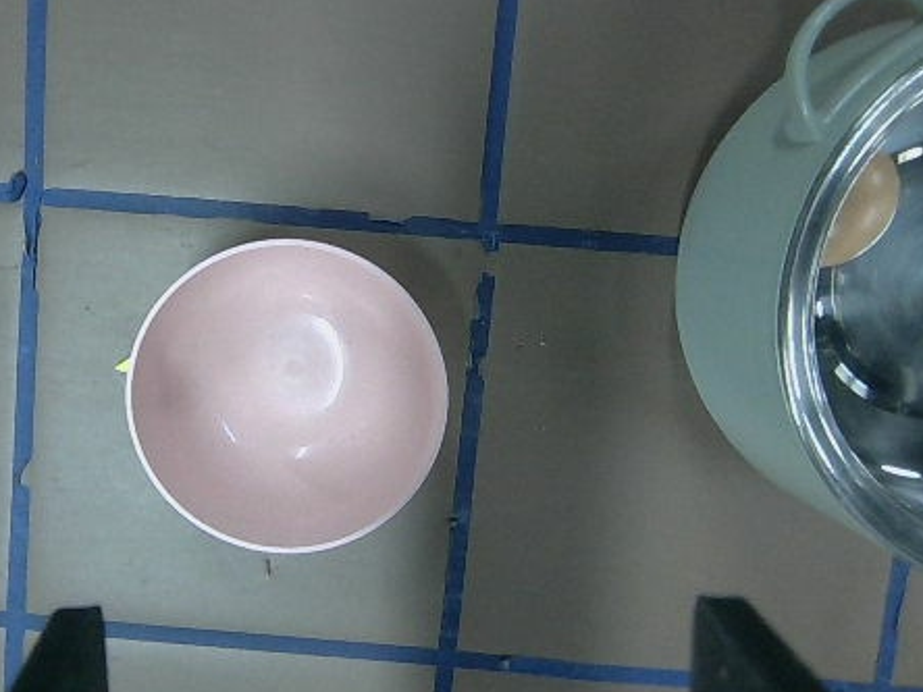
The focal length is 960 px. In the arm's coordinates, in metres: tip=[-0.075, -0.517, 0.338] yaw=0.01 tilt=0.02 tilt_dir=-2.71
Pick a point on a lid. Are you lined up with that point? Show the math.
Lid: pixel (878, 306)
Going straight down, the gripper lands at: (353, 323)
Error right in the picture ≈ 0.252 m
Error up in the picture ≈ 0.008 m
Picture right, in the arm's axes = (cos(yaw), sin(yaw)) = (cos(0.01), sin(0.01)) = (1.000, 0.010)
Picture up, in the arm's axes = (-sin(yaw), cos(yaw)) = (-0.010, 1.000)
Move = error right · picture right + error up · picture up = 0.252 · (1.000, 0.010) + 0.008 · (-0.010, 1.000) = (0.252, 0.011) m
New position = tip + move = (-0.075, -0.517) + (0.252, 0.011) = (0.177, -0.506) m
Distance to move = √(0.252² + 0.011²) = 0.252 m
Lined up (within 0.02 m)? 0.252 ≥ 0.02, so no
